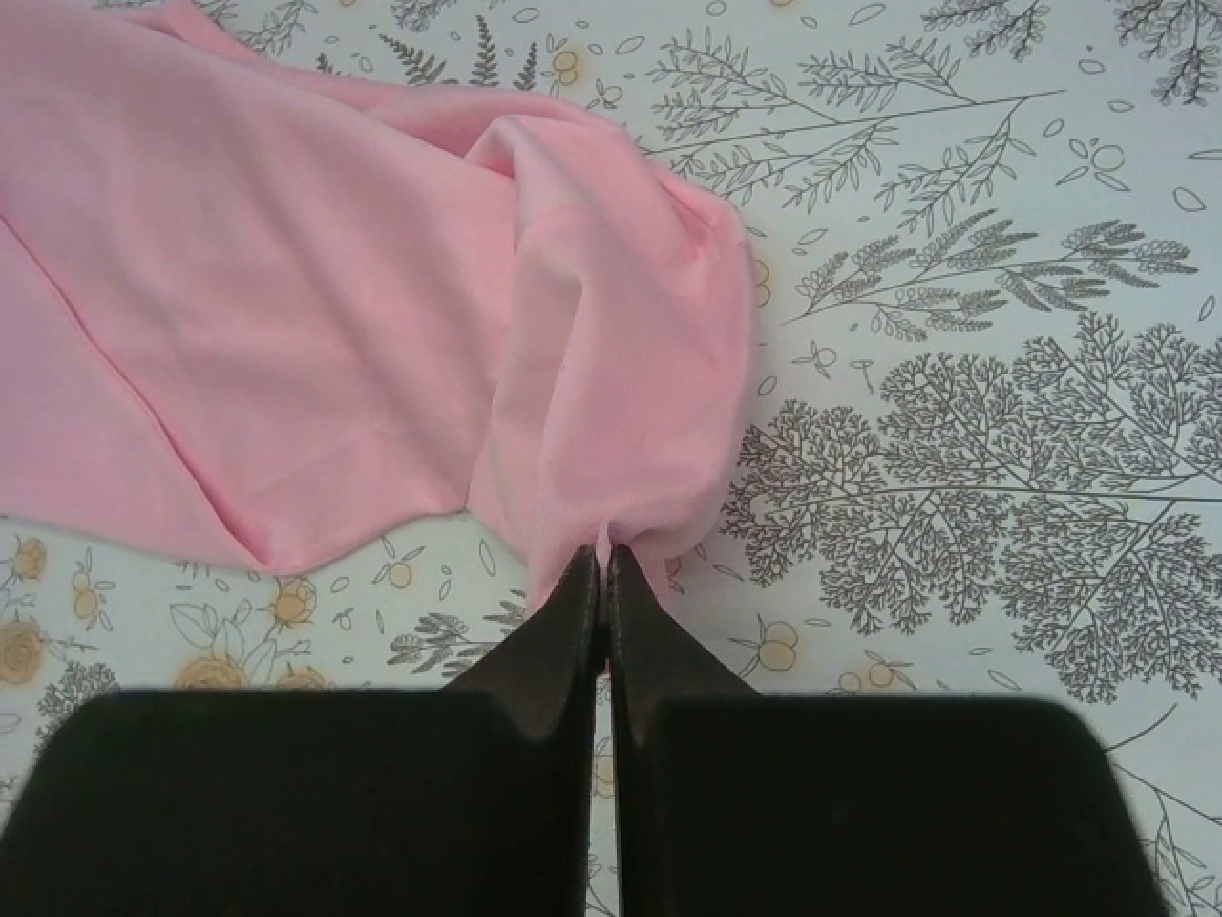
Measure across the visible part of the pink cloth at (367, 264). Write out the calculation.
True size: about 17.3 cm
Endpoints: (335, 557), (387, 86)
Size in pixels = sqrt((387 - 335)^2 + (557 - 86)^2) = 474 px
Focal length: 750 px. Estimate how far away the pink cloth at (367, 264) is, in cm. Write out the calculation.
Distance from the camera = focal length * true size / size in pixels = 750 * 17.3 / 474 = 27.4 cm
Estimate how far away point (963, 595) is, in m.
0.21
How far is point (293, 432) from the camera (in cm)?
28.4
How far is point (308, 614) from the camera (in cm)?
27.8
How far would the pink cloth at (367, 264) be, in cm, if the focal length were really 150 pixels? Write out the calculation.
Distance from the camera = focal length * true size / size in pixels = 150 * 17.3 / 474 = 5.5 cm
